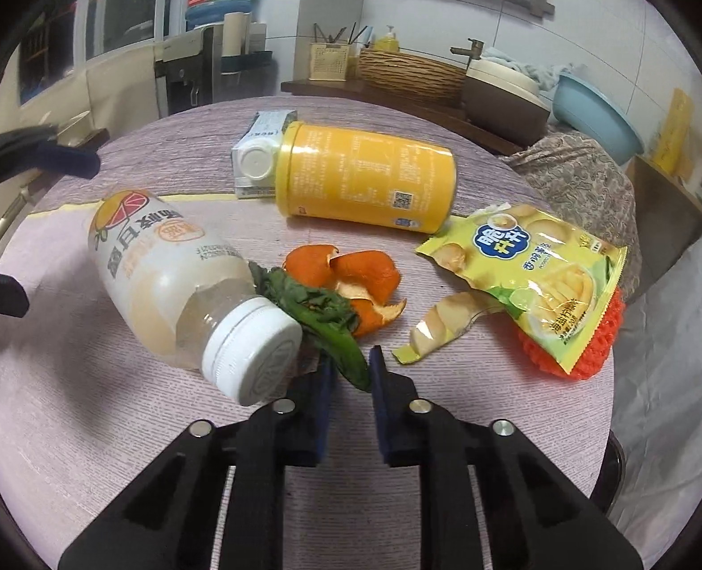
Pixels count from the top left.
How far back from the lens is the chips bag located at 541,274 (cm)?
12.1

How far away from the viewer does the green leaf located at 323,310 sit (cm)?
11.5

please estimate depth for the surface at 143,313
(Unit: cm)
7.9

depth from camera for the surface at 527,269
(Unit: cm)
12.8

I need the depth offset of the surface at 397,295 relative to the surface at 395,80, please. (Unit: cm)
-45.0

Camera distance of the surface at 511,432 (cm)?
6.2

